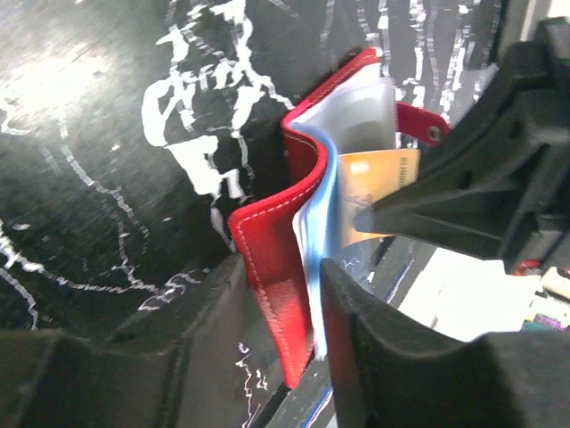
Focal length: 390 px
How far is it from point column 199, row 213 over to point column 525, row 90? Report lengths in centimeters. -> Around 13.3 cm.
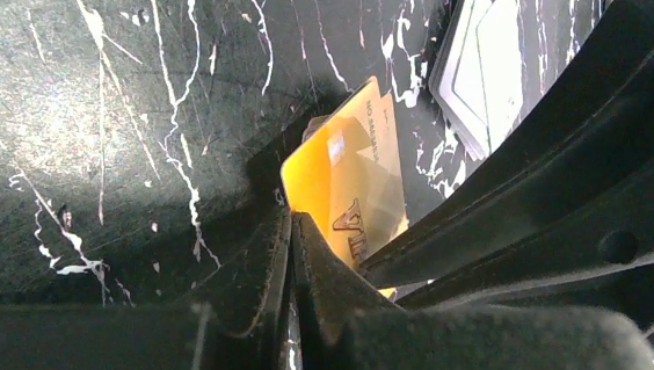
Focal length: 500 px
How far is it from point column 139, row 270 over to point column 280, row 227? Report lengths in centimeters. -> Around 3.6 cm.
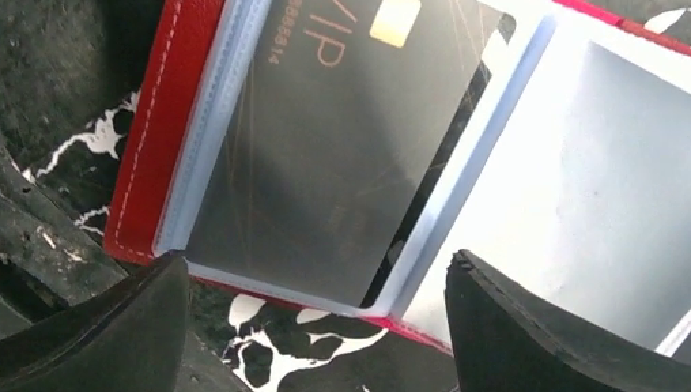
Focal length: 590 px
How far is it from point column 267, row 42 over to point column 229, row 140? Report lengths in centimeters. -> Around 2.5 cm.
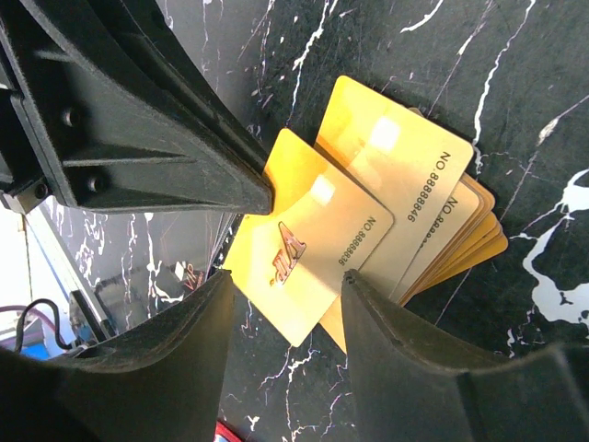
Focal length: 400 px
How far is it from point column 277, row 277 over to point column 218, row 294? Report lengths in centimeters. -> Around 5.8 cm.
